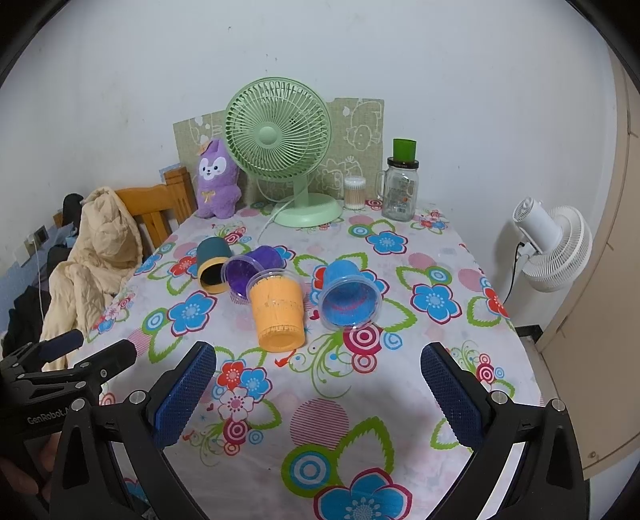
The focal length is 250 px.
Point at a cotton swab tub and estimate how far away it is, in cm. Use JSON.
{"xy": [355, 192], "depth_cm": 57.7}
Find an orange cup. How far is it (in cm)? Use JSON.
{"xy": [278, 310], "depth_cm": 26.5}
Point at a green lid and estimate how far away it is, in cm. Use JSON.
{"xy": [404, 151], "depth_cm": 45.4}
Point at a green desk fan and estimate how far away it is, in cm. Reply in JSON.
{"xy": [280, 144], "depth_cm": 39.3}
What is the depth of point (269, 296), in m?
0.274
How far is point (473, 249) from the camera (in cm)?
71.7
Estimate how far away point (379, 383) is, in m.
0.244
